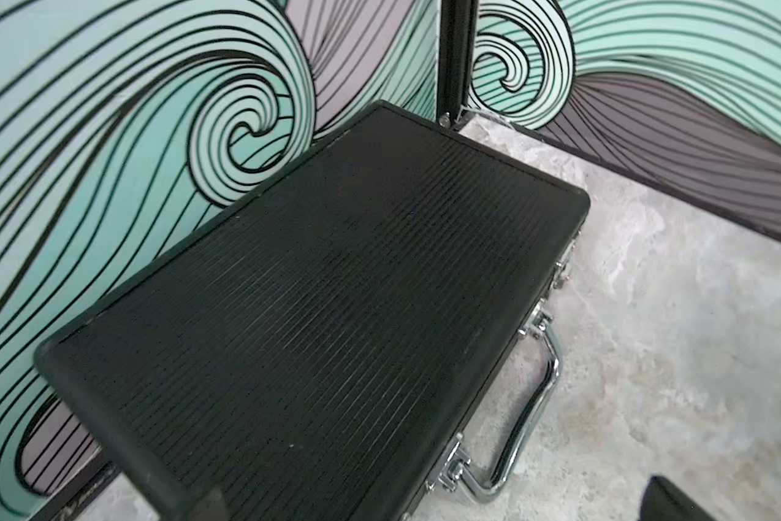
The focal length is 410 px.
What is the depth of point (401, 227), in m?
0.283
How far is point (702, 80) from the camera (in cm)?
36.8
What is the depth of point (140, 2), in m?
0.203
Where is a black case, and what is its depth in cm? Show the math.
Location: (287, 364)
Edge pixels: (157, 507), (544, 174)
Size in the image = √((544 − 157)² + (507 − 174)²) = 511 px
Real size ≈ 29.7 cm
Distance = focal length × real size ÷ size in the image = 410 × 29.7 ÷ 511 = 23.8 cm
